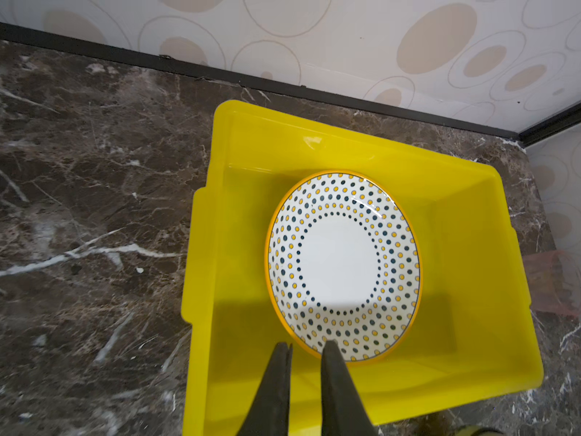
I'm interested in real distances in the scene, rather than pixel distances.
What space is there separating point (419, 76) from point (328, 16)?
0.641 ft

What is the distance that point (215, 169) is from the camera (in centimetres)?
19.4

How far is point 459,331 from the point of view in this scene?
0.332m

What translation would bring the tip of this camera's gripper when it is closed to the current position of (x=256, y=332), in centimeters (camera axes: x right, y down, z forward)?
(-4.0, 6.1, 16.6)

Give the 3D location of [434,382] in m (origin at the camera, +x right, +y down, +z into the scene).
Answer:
(0.143, 0.152, 0.233)

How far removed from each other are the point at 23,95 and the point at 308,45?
1.036ft

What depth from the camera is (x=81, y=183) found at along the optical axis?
9.94 inches

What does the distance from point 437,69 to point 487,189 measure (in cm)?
20.8

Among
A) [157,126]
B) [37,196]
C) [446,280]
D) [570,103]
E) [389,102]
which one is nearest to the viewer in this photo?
[37,196]

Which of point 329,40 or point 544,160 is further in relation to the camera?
point 544,160

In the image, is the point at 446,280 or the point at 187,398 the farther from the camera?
the point at 446,280

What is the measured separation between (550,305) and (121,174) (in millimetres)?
556

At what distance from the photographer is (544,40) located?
345 millimetres

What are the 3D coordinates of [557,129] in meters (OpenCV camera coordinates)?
(0.608, -0.188, 0.515)

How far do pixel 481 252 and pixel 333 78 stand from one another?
0.323m

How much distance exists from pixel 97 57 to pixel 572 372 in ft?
2.780

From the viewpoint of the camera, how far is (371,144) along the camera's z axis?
24.9 cm

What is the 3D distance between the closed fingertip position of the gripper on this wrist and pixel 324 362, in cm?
1.4

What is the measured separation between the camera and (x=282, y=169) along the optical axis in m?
0.299

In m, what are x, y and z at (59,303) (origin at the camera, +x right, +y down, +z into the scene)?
(-0.200, 0.069, 0.226)

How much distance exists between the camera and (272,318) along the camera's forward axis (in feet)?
0.874

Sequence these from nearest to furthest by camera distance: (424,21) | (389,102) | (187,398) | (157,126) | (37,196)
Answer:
(187,398) < (37,196) < (157,126) < (424,21) < (389,102)

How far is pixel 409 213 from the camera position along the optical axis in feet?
1.198

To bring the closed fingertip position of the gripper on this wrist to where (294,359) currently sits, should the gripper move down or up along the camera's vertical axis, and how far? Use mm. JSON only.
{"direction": "down", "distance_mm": 90}

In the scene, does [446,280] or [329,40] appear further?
[446,280]

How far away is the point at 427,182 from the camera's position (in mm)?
329

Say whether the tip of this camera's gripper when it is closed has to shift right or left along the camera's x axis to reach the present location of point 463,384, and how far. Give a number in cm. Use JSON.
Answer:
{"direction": "right", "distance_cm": 16.2}
